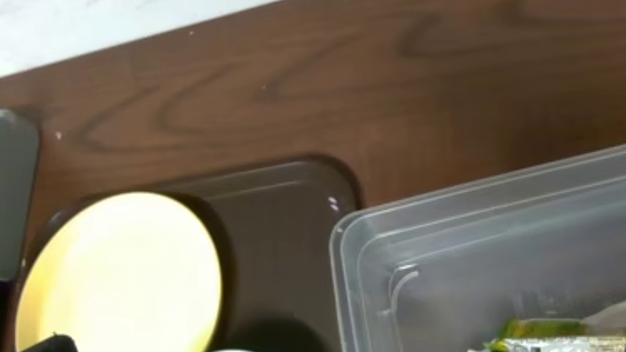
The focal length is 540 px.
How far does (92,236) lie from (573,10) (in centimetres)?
45.6

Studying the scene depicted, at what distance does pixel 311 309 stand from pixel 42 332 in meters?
0.24

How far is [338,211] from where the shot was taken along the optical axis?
434 millimetres

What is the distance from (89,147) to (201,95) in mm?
123

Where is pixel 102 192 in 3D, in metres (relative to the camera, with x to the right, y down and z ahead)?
(-0.195, 0.016, 0.514)

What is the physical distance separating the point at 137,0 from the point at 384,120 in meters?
0.27

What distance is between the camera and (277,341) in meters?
0.41

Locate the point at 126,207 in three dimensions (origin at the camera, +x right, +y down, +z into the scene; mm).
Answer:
(-161, 28, 477)

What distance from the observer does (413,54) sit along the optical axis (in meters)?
0.47

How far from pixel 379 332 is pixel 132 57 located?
15.34 inches

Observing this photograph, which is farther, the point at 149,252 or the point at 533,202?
the point at 149,252

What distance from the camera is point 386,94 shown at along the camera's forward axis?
466mm

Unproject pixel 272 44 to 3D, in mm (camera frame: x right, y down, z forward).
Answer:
(-37, -126, 524)

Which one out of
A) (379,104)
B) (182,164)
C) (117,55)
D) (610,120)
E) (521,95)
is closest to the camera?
(610,120)

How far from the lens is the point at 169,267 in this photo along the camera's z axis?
17.86 inches

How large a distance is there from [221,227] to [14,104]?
0.30 metres

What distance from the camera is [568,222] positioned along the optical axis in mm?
365

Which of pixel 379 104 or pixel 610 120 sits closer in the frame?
pixel 610 120

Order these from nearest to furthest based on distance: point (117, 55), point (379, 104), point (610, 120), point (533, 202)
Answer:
1. point (533, 202)
2. point (610, 120)
3. point (379, 104)
4. point (117, 55)

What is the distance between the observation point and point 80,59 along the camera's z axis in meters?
0.59

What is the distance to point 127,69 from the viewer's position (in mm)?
568

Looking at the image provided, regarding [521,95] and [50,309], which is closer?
[521,95]

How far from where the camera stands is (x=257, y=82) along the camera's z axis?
511 mm
